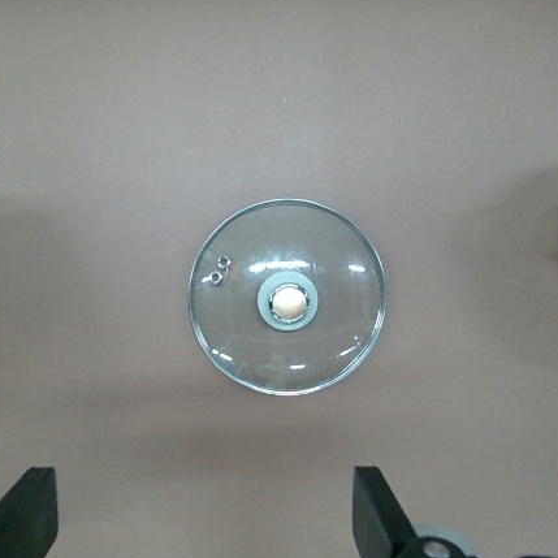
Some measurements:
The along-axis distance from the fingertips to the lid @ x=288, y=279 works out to 44.1 centimetres.
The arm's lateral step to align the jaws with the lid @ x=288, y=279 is 6.9 centimetres right.
